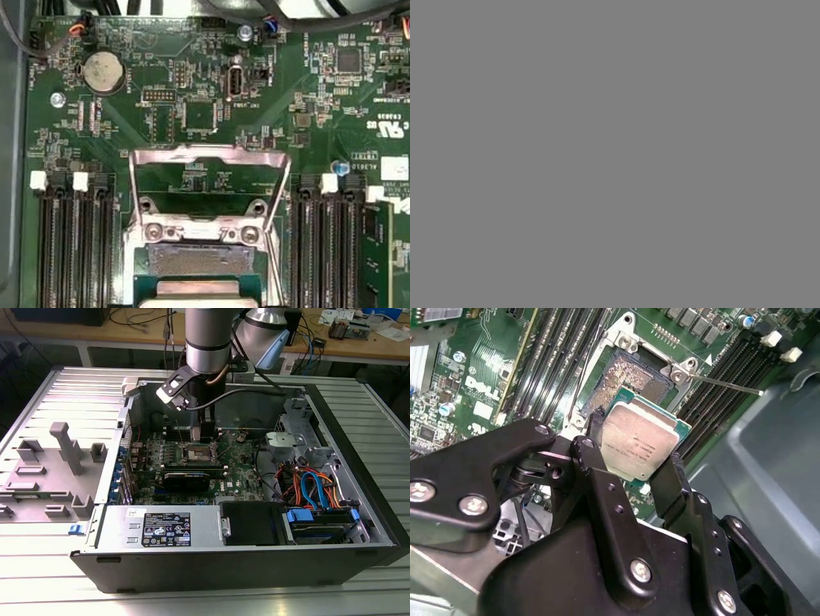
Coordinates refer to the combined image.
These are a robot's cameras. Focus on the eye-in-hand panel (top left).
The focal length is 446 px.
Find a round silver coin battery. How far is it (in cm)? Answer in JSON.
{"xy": [102, 68], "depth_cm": 22.1}
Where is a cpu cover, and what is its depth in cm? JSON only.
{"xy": [209, 154], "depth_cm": 21.7}
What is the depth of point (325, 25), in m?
0.214
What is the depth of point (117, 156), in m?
0.224
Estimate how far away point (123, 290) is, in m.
0.219
